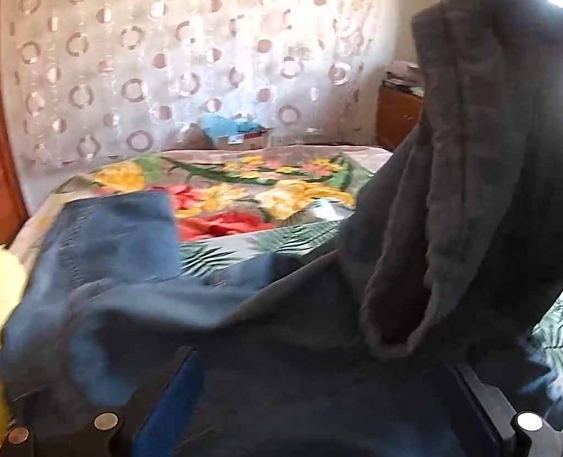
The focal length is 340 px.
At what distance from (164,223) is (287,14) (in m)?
1.847

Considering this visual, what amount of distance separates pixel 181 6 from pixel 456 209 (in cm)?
197.7

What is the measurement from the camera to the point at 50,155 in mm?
1669

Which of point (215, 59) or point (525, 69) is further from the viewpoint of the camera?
point (215, 59)

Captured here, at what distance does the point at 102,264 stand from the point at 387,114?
209.9 centimetres

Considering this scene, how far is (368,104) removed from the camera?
2.094 m

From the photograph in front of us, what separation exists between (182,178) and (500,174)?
1147 mm

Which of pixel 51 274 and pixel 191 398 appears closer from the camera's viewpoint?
pixel 191 398

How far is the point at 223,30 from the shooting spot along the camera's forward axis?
1676 millimetres

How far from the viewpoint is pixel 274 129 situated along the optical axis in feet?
6.647

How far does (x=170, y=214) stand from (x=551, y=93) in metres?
0.340

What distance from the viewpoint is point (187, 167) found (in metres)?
1.221

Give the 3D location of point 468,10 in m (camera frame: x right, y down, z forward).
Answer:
(0.061, -0.079, 0.088)

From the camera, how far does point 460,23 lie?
0.298 ft

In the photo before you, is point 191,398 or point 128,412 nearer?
point 128,412

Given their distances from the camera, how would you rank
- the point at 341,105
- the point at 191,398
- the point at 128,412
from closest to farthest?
the point at 128,412 → the point at 191,398 → the point at 341,105

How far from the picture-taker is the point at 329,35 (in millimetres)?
1810

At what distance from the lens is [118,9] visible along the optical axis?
1419mm

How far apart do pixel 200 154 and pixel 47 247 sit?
110.8 cm

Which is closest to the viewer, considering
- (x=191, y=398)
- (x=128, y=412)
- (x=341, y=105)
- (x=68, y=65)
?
(x=128, y=412)

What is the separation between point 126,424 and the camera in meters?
0.067

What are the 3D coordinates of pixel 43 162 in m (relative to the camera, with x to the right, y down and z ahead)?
(-1.433, -0.430, 1.674)

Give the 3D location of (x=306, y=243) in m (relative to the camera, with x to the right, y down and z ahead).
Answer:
(0.028, 0.016, 0.379)
